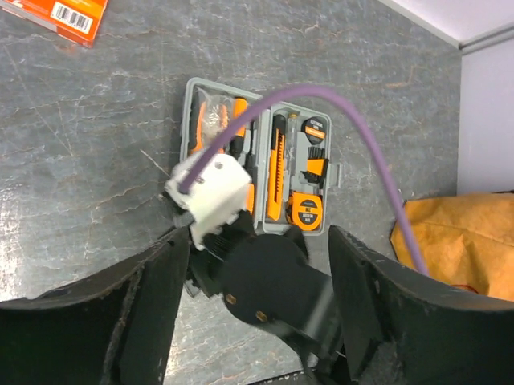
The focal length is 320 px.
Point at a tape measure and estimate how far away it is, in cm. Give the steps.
Pixel: (305, 210)
Opposite edges: (306, 194), (306, 231)
Apparent span = 231 − 194 = 37 px
Actual span ≈ 5.8 cm
Depth = focal length × actual span / apparent span = 320 × 5.8 / 37 = 50.2 cm
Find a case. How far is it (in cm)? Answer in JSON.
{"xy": [205, 96], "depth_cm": 41.8}
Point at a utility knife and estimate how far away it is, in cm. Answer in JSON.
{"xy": [278, 172], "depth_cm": 47.5}
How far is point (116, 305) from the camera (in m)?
0.072
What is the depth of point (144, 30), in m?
0.396
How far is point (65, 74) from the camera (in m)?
0.351
